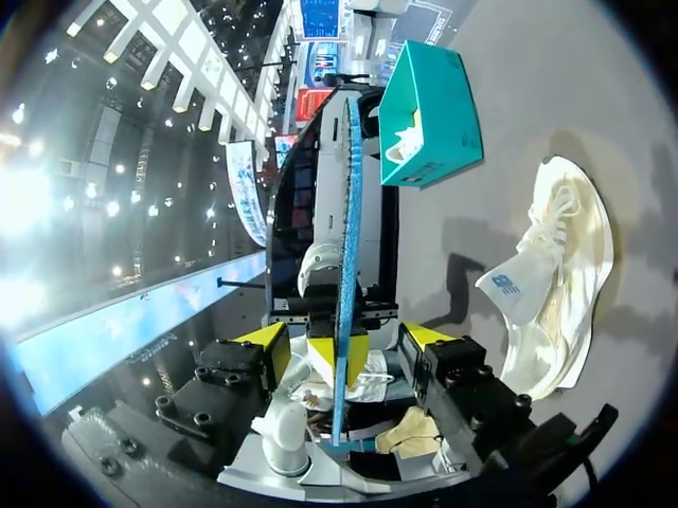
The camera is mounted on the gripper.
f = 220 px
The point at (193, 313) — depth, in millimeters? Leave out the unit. 5221
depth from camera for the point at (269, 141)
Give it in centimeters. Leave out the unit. 653.4
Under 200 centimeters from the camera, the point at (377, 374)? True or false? True
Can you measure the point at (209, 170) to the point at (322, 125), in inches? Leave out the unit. 194.3
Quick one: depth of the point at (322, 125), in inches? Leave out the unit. 102.1
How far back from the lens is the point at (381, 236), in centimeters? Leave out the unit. 271.5
